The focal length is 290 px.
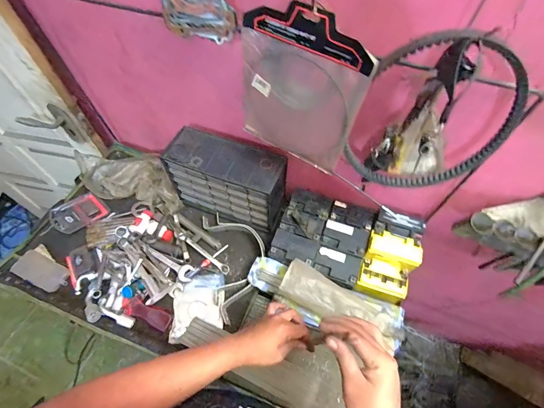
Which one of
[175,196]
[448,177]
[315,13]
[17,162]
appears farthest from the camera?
[17,162]

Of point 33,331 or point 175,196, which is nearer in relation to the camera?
point 175,196

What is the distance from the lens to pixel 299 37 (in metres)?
0.419

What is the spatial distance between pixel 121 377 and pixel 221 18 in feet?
1.795

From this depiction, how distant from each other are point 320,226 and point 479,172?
35.2 centimetres

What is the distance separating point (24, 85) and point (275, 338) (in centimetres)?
94.9

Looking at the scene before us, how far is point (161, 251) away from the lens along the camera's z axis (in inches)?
30.23

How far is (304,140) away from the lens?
1.845 feet

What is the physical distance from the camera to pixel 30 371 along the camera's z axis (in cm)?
125.1

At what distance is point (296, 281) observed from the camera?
638mm

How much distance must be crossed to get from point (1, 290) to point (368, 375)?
6.146 ft

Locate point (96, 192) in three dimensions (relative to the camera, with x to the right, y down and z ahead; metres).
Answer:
(-0.541, -0.035, 0.891)

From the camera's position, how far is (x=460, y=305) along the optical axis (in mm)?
1029

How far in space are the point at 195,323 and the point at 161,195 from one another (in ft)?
1.288

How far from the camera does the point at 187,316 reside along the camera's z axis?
71.5 centimetres

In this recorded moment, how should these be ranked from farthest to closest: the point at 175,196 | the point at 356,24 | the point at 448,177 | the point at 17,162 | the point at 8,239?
1. the point at 8,239
2. the point at 17,162
3. the point at 175,196
4. the point at 448,177
5. the point at 356,24

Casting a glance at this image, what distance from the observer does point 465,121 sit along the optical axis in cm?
50.9

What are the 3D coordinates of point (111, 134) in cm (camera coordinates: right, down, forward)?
(-54.1, -23.3, 97.4)

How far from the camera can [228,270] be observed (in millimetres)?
771

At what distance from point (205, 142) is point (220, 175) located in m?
0.103

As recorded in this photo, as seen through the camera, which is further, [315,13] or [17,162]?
[17,162]

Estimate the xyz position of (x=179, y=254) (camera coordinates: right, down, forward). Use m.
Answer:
(-0.247, 0.135, 0.772)

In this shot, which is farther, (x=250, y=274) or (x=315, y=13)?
(x=250, y=274)
